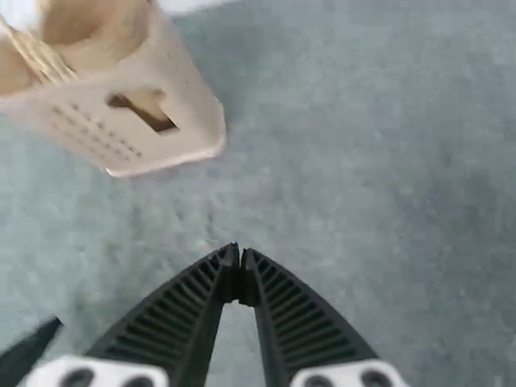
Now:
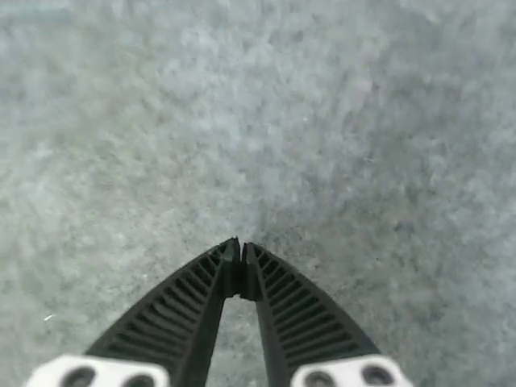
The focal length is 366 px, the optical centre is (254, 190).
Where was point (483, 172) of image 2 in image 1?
[471, 262]
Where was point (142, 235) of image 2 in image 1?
hidden
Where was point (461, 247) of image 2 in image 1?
[463, 301]
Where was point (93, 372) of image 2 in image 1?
on the gripper
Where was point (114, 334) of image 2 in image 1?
on the gripper
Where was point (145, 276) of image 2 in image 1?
hidden
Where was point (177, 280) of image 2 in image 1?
on the gripper
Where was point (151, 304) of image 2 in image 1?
on the gripper
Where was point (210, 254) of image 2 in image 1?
on the gripper
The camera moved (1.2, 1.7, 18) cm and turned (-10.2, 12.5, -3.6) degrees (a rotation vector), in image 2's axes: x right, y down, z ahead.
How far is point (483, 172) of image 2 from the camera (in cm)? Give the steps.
Match in image 1: (471, 262)
Lens distortion: small
With the camera's turn undone = (471, 262) rotated by (10.2, -12.5, 3.6) degrees = (369, 202)
Parallax in x = 369 − 483 = -114 px
Pixels from centre = 369 − 254 = 115 px
Depth = (focal length × move right − pixels from centre × move ahead) / parallax = (366 × 1.2 − 115 × 18) / (-114) = (439.2 − 2070) / (-114) = -1630.8 / (-114) = 14.3 cm
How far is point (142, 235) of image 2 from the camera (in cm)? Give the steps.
Match in image 1: hidden, so can't triangulate
Depth ≈ 14.7 cm
